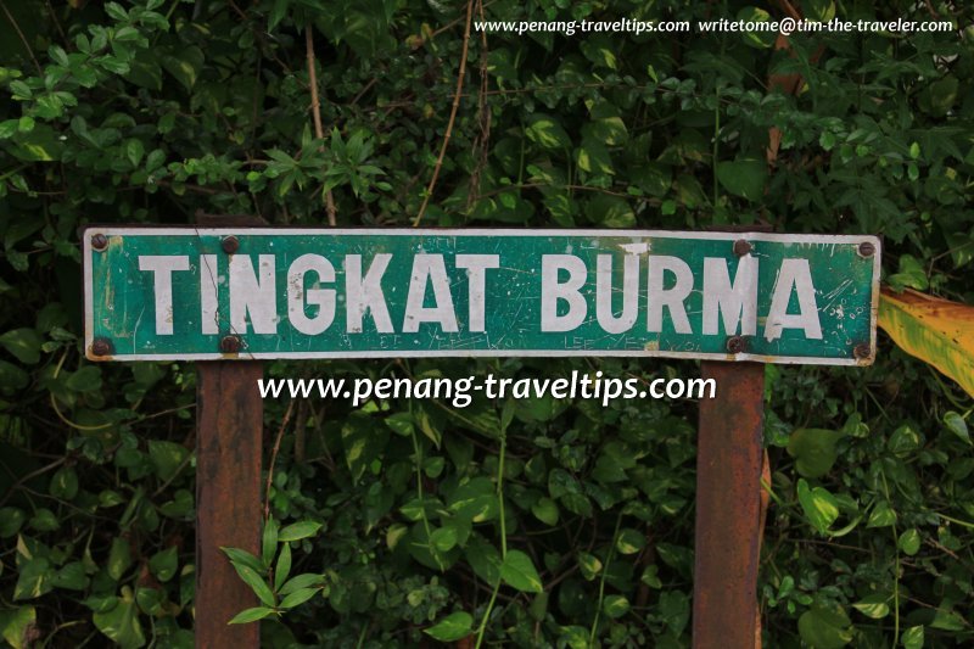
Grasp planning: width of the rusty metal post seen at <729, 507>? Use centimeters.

About 7.0 cm.

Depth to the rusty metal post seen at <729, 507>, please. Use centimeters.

About 193.5 cm.

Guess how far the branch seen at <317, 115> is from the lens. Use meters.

About 2.125 m.

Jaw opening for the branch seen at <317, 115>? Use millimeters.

About 10 mm.

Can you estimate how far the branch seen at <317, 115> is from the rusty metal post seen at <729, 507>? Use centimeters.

About 71.3 cm.

